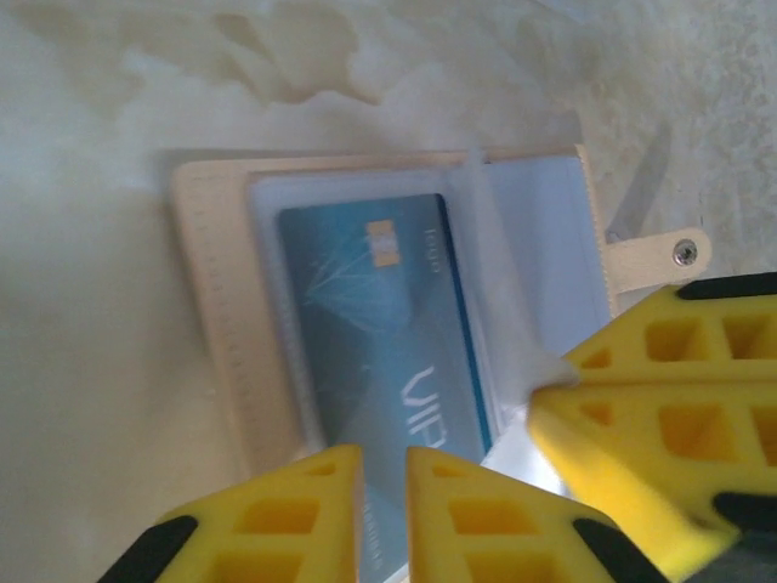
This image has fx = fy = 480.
Q: Which way does the tan card holder at (213, 304) travel if it's shoved inward, toward the photo's middle, right or left?
A: Right
Q: Which way should a virtual pan shift the view, left or right, so that the tan card holder at (213, 304) drifts toward the centre?
A: Left
